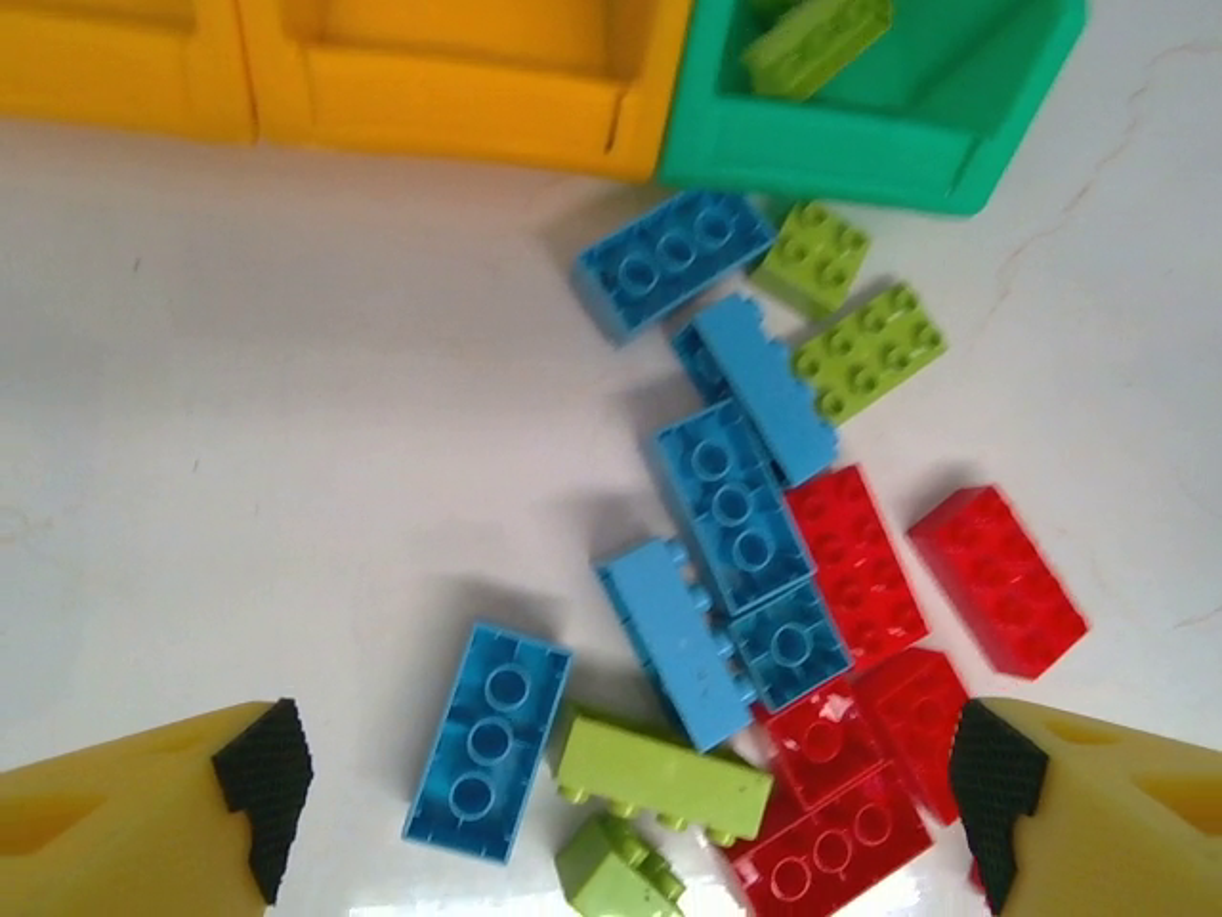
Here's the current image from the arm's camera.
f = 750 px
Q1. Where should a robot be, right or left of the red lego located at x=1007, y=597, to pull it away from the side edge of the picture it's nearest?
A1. left

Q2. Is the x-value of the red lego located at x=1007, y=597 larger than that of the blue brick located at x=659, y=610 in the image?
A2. yes

